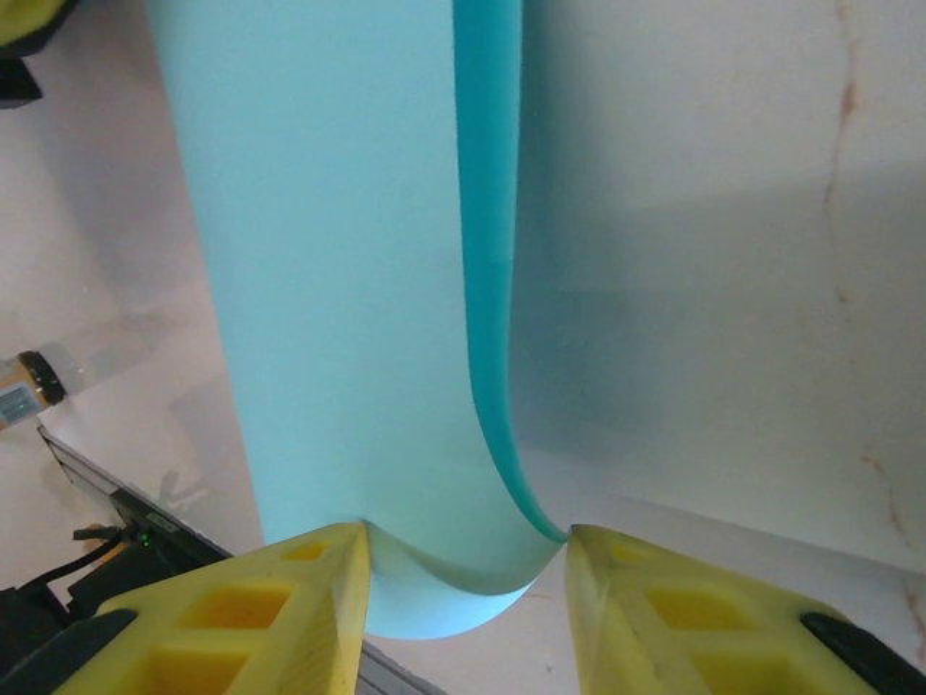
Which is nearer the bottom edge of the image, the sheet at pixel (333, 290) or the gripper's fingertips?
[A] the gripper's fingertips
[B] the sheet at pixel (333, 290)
A
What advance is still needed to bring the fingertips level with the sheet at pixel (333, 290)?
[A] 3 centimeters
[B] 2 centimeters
B
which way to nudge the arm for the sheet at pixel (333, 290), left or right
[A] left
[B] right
A
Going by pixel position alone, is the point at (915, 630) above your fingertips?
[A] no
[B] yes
A
